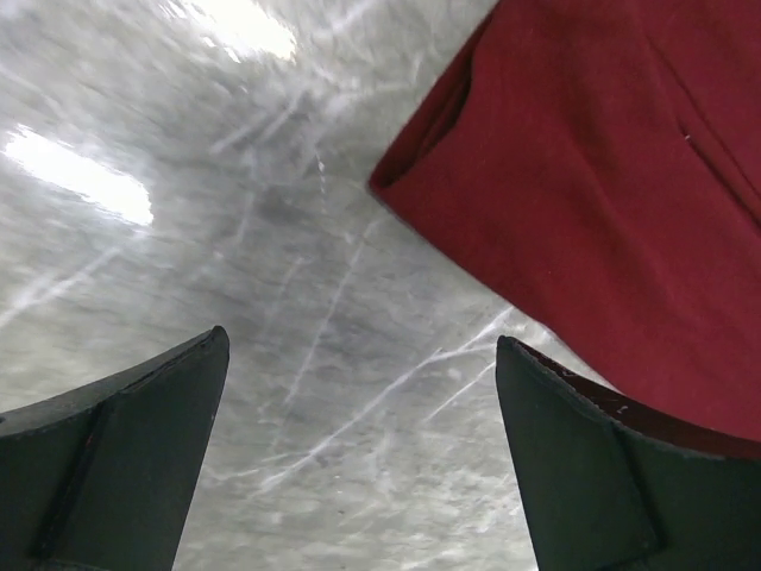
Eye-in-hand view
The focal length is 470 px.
> pointing line of jaws within 0.05 meters of the maroon cloth at pixel (577, 161)
Return a boolean.
false
> Would a 0.05 meters advance of the TCP along its approach vector fall short of the maroon cloth at pixel (577, 161)? Return a boolean.
true
